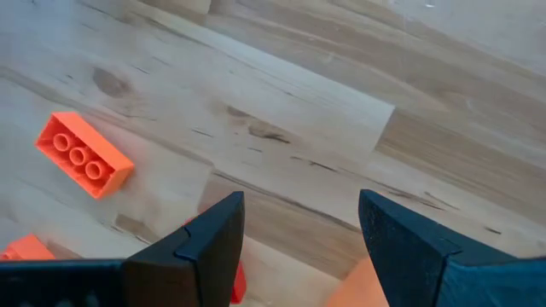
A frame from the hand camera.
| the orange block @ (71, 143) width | 1.4 inches. |
